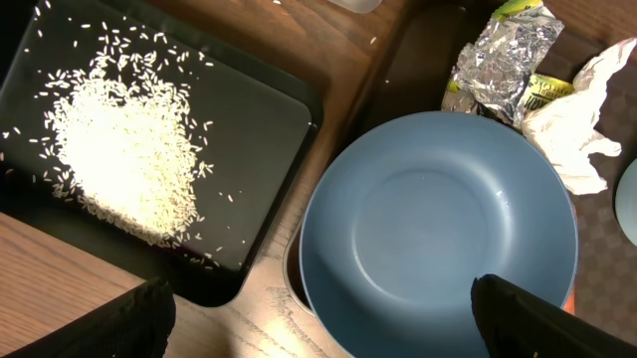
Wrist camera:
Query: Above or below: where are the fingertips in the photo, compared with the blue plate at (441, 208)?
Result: below
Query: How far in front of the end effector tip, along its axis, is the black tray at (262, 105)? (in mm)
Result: 202
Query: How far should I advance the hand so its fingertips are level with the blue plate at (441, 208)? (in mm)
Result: 167
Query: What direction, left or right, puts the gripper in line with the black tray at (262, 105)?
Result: left
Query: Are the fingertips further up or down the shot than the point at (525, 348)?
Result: up
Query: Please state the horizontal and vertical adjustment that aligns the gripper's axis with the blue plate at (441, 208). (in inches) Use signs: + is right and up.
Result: [4.0, -2.8]
